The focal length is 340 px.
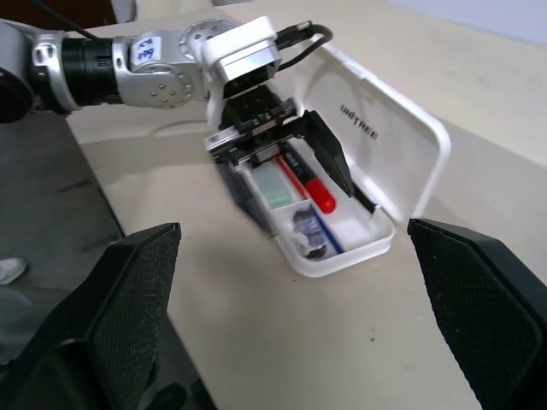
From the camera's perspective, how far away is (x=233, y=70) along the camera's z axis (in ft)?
0.658

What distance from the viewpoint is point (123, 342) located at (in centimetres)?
6.4

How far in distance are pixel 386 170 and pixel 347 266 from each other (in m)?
0.081

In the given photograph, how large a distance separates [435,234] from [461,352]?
29 mm

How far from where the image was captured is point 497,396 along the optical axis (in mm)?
64

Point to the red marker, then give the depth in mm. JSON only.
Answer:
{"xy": [318, 196], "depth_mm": 270}

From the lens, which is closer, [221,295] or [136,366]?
[136,366]

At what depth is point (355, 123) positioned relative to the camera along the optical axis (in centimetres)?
27.6

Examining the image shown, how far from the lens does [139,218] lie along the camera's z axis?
0.272m

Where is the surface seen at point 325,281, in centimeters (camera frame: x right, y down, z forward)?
(3.9, 5.3, 23.5)

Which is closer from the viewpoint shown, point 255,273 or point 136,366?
point 136,366

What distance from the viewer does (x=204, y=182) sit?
0.304 metres

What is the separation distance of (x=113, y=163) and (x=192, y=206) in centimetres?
10.0

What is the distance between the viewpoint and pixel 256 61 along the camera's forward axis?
201 mm

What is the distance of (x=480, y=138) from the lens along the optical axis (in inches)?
13.78

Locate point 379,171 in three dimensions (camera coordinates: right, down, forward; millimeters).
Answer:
(89, -27, 268)

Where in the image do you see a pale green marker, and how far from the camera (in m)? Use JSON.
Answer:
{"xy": [275, 184], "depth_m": 0.286}

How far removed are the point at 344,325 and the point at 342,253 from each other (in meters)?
0.051
